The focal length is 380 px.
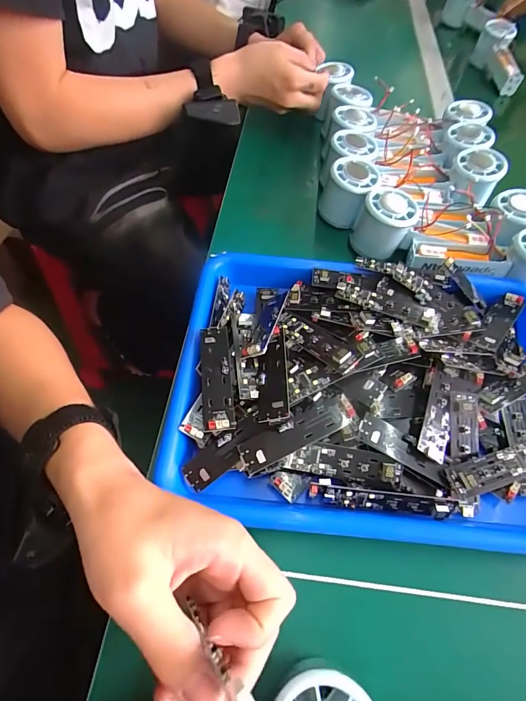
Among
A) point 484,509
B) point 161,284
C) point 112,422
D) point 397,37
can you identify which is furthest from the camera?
point 397,37

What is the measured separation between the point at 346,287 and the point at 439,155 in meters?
0.27

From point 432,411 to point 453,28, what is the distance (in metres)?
0.89

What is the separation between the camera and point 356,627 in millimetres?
254

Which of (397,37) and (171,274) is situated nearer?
(171,274)

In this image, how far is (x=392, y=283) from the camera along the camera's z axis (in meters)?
0.35

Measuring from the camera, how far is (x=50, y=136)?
453mm

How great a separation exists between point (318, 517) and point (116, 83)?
1.729 ft

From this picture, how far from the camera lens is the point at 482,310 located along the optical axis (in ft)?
1.19

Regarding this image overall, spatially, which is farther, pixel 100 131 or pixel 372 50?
pixel 372 50

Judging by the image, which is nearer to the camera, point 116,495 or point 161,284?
point 116,495

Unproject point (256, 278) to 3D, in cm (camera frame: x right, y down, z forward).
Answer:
(-0.7, -7.5, 39.4)

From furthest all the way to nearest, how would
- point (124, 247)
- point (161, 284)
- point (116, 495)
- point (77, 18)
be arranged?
point (161, 284) → point (124, 247) → point (77, 18) → point (116, 495)

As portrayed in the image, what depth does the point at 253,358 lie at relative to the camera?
0.32 metres

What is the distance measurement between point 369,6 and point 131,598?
1.12 metres

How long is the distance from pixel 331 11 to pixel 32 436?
103.7 centimetres

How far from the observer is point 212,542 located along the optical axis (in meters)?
0.19

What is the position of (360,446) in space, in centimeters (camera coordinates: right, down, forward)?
(7.3, 7.2, 28.3)

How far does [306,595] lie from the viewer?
262 mm

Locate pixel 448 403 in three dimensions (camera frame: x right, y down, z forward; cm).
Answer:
(14.9, 4.2, 30.2)

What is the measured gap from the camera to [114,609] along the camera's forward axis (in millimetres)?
169

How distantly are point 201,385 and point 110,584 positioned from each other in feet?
0.52

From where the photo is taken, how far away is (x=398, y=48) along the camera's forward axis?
33.87 inches
